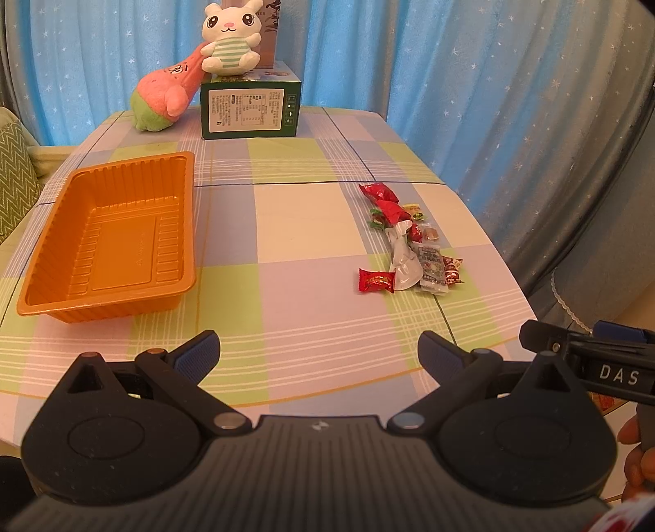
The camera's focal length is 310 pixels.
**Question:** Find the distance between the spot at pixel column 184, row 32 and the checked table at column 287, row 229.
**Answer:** About 83.1cm, straight-line.

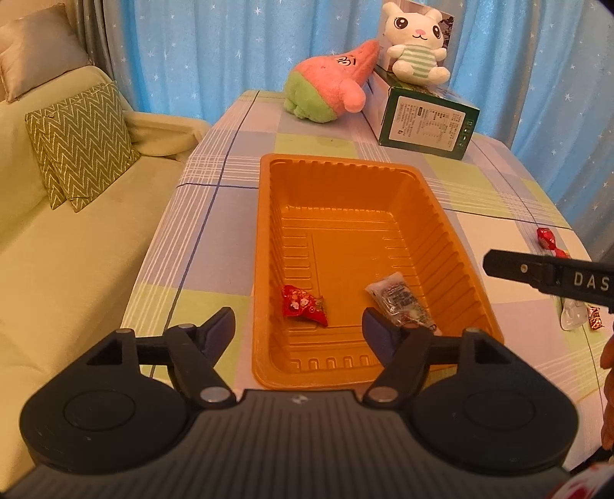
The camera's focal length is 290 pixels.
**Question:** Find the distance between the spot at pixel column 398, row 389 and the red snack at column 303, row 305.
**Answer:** About 19.6cm, straight-line.

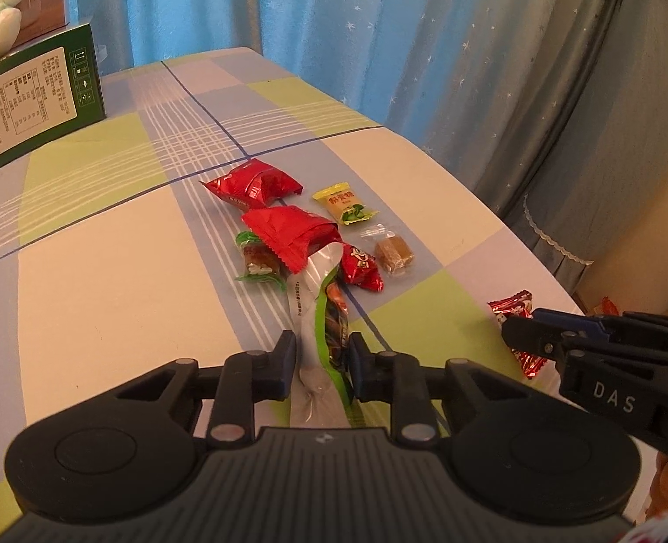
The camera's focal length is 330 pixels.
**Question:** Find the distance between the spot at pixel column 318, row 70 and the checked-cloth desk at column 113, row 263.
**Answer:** About 67.9cm, straight-line.

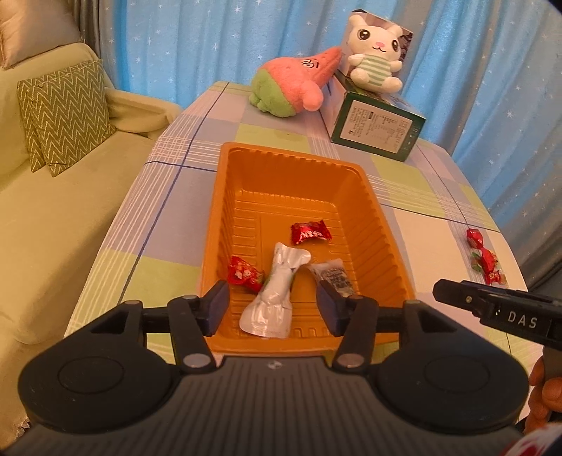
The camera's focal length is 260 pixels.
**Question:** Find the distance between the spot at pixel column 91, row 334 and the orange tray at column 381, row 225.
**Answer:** About 31.2cm, straight-line.

